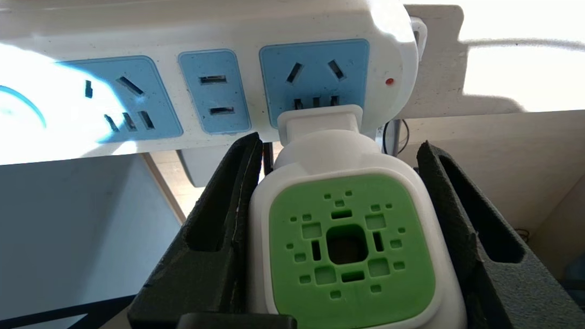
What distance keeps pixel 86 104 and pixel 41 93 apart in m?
0.02

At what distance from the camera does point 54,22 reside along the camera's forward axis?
13.0 cm

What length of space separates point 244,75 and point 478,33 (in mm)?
96

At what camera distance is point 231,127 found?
0.515ft

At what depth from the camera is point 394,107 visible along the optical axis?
148mm

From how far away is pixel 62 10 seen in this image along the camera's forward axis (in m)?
0.13

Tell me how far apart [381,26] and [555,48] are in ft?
0.27

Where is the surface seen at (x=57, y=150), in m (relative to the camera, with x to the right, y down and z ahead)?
(-0.113, -0.007, 0.171)

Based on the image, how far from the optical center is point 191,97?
0.480ft

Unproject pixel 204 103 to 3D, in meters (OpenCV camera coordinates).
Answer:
(-0.037, -0.026, 0.148)

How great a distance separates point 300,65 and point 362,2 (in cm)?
3.2

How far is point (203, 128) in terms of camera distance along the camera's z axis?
15.8 cm

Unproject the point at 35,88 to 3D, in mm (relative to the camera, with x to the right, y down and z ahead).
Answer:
(-104, -31, 145)

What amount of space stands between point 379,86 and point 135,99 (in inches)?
4.01

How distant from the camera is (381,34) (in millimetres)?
125

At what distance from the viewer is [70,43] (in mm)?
130

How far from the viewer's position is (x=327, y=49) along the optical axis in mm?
129

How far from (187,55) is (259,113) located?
0.121 ft
